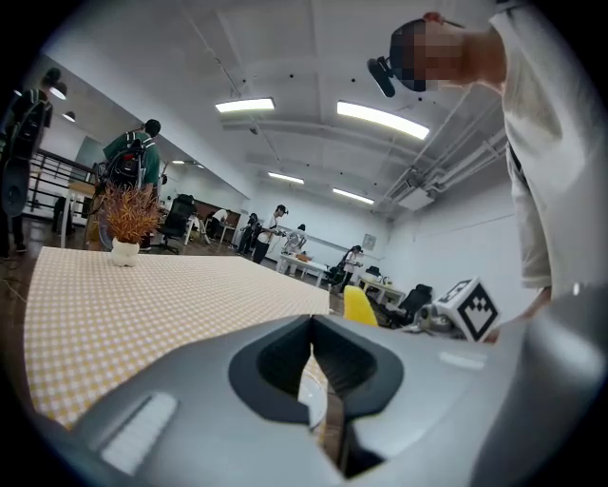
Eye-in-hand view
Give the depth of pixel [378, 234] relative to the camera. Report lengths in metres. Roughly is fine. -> Somewhere near 4.85 metres.
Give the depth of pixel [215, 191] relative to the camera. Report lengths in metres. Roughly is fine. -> Somewhere near 5.33 metres.
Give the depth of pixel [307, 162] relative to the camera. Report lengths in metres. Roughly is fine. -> Somewhere near 3.90 metres.
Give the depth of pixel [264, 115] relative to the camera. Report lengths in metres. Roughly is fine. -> Somewhere near 2.58 metres.
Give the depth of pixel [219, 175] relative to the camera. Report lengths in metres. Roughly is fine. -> Somewhere near 3.63 metres.
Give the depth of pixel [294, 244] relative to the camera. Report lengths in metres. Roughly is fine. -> Somewhere near 3.87 metres.
